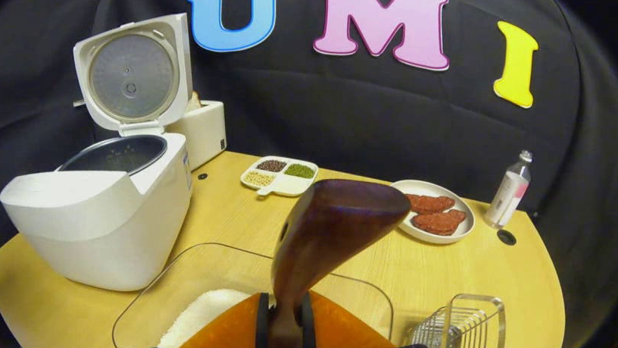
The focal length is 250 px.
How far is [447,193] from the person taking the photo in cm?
49.1

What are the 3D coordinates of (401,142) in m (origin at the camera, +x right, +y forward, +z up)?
(0.260, 0.645, 0.102)

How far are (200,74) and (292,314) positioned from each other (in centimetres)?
82.1

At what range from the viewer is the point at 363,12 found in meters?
0.503

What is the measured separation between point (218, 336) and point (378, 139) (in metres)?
0.658

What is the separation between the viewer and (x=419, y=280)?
30.2 centimetres

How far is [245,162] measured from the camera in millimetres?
645

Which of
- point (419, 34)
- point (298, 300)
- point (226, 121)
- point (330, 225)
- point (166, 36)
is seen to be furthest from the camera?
point (226, 121)

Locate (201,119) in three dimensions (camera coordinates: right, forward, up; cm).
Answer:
(-26.6, 55.3, 15.9)

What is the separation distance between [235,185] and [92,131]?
32.48 inches

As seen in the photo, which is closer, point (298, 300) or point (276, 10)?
point (298, 300)

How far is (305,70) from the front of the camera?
62.5 centimetres

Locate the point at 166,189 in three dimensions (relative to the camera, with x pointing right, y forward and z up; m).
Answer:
(-0.194, 0.291, -0.022)

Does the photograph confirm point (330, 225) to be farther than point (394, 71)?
No

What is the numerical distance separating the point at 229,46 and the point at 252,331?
777mm

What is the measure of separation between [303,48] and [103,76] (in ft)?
1.668

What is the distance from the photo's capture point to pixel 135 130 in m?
0.380

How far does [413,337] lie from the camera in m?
0.186

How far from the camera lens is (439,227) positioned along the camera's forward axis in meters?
0.394

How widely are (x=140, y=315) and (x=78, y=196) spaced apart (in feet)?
0.609

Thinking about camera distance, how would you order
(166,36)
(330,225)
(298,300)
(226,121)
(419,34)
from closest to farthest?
(330,225), (298,300), (166,36), (419,34), (226,121)

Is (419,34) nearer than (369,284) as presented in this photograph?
No

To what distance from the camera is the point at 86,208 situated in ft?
0.522
